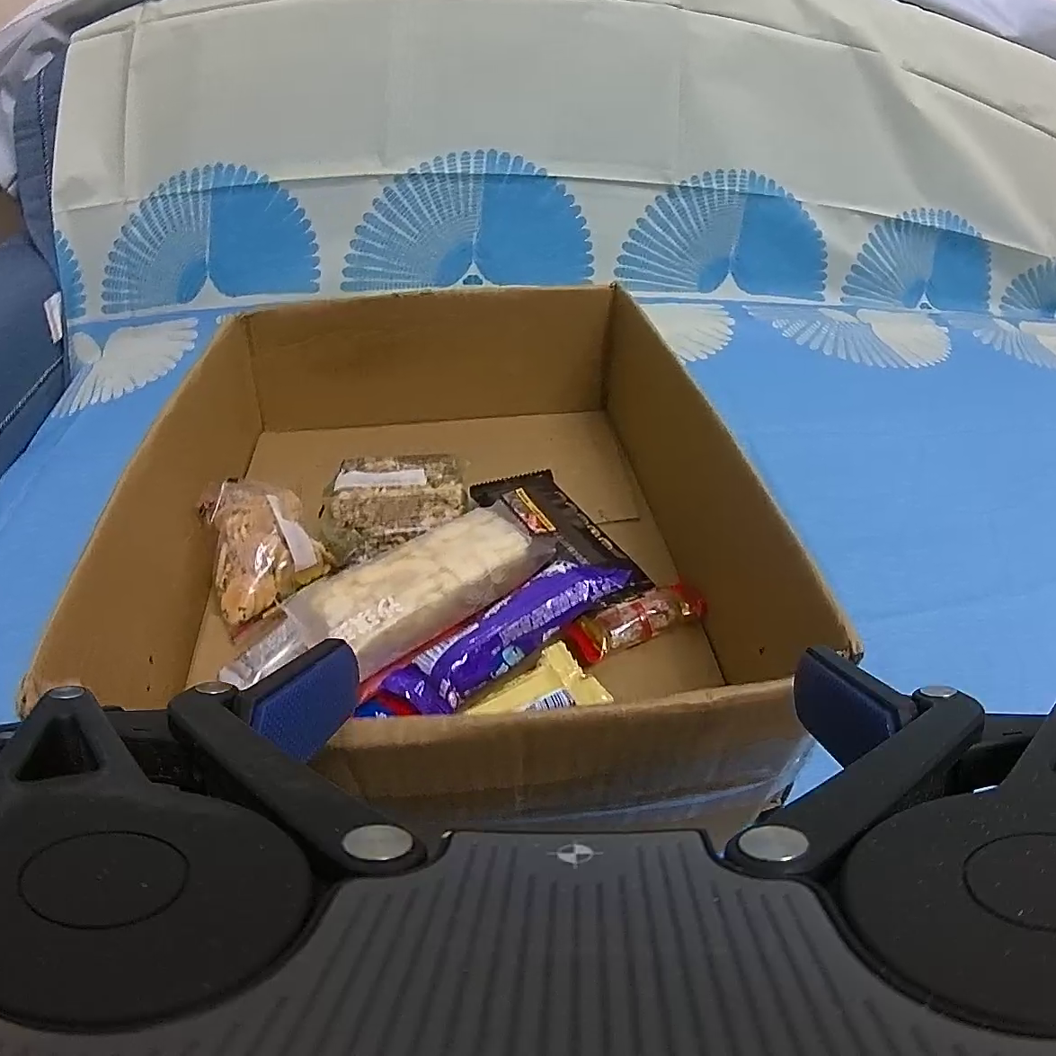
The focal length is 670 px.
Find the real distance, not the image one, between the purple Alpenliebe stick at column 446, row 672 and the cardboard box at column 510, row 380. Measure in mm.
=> approx. 265 millimetres
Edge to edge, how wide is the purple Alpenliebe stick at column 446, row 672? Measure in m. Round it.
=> approx. 0.03 metres
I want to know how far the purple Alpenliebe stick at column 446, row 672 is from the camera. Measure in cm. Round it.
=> approx. 27 centimetres
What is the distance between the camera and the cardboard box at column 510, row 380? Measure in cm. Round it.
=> approx. 48 centimetres
